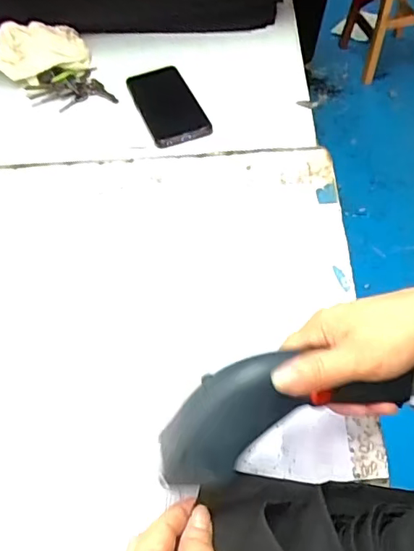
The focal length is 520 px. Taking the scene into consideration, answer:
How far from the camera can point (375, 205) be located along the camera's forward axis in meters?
1.875

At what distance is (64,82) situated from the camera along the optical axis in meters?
0.768

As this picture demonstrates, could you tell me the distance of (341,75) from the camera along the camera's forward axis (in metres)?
2.421

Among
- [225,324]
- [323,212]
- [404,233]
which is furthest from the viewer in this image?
[404,233]

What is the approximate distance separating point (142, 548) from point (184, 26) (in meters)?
0.784

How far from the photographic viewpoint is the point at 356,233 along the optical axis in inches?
70.26

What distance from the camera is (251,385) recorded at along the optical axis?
0.339 meters

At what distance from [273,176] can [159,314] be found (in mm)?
218

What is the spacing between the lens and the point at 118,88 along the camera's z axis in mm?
775

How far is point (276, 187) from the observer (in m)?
0.618

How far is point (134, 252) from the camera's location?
2.126 feet

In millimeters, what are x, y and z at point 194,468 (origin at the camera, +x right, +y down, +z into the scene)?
(-8, 127, 338)

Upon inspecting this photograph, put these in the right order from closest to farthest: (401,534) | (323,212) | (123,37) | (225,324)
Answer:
(401,534) → (323,212) → (225,324) → (123,37)

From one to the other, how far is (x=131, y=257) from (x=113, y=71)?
0.339 meters

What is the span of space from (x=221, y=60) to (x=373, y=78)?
1.867m

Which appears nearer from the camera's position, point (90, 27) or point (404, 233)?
point (90, 27)

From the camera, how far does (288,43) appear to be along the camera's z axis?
856mm

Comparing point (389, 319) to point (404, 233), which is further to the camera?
point (404, 233)

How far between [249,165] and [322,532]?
1.418 ft

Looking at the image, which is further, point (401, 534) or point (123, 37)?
point (123, 37)

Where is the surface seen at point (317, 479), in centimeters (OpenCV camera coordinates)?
(8.7, 16.2, 40.0)

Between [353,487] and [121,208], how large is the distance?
1.438 feet

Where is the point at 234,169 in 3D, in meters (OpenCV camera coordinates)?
(0.033, -0.127, 0.639)
